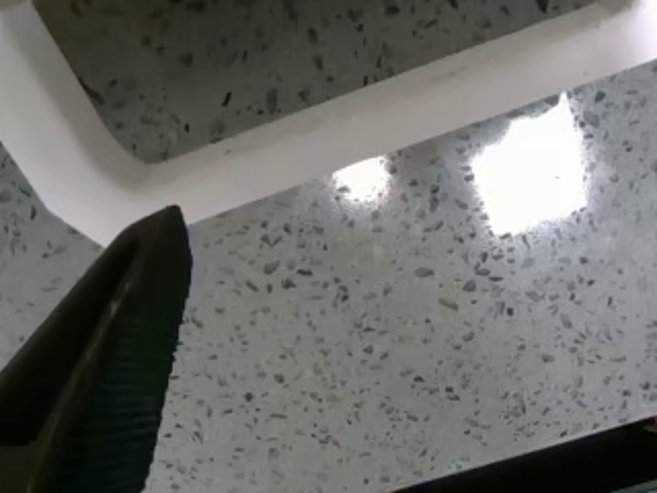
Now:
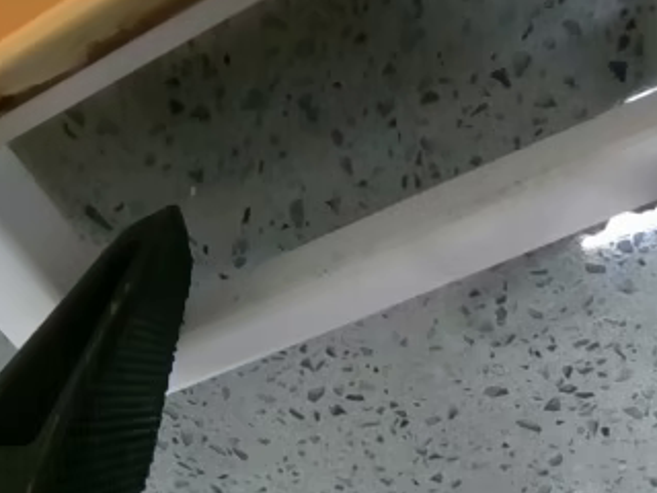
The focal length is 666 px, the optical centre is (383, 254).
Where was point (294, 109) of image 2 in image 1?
[278, 9]
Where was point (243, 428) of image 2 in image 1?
[202, 297]
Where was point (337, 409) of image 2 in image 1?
[288, 283]
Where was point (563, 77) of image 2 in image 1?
[499, 4]
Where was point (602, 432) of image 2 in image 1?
[507, 312]
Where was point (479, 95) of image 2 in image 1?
[431, 12]
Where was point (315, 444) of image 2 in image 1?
[265, 315]
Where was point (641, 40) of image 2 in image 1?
out of view
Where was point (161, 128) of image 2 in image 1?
[160, 13]
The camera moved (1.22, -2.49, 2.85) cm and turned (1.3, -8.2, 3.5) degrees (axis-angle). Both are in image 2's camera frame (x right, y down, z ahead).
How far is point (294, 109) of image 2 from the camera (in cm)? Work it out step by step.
In image 1: (278, 9)
Lens distortion: small
Corrected for the turn = (278, 9) rotated by (-1.3, 8.2, -3.5) degrees = (361, 33)
Parallax in y = 33 − 109 = -76 px
Pixels from centre = 33 − 254 = -221 px
Depth = (focal length × move down − pixels from centre × move ahead) ÷ parallax = (666 × (-2.49) − (-221) × 2.85) ÷ (-76) = (-1658.34 − (-629.85)) ÷ (-76) = -1028.49 ÷ (-76) = 13.5 cm
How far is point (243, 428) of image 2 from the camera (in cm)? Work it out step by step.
In image 1: (202, 297)
Lens distortion: small
Corrected for the turn = (202, 297) rotated by (-1.3, 8.2, -3.5) degrees = (304, 319)
Parallax in y = 319 − 428 = -109 px
Pixels from centre = 319 − 254 = 65 px
Depth = (focal length × move down − pixels from centre × move ahead) ÷ parallax = (666 × (-2.49) − 65 × 2.85) ÷ (-109) = (-1658.34 − 185.25) ÷ (-109) = -1843.59 ÷ (-109) = 16.9 cm
